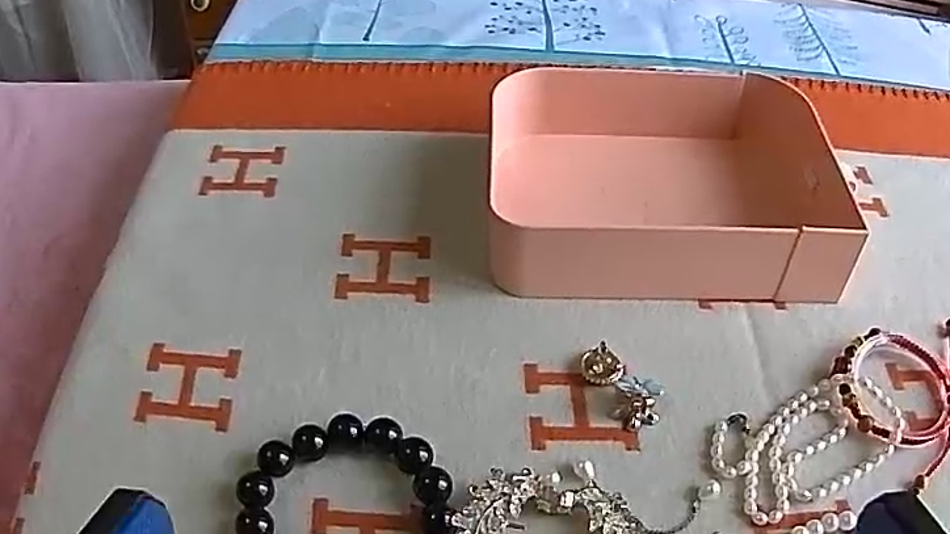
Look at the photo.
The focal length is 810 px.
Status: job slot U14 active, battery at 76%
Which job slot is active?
U14
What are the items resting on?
A pale grey cloth with orange H patterns
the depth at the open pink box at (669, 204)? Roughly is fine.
Its depth is about 425 mm.
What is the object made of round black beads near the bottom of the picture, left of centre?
It looks like a black beaded bracelet.
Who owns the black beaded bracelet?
The photo can't show who owns the bracelet, so I can't tell.
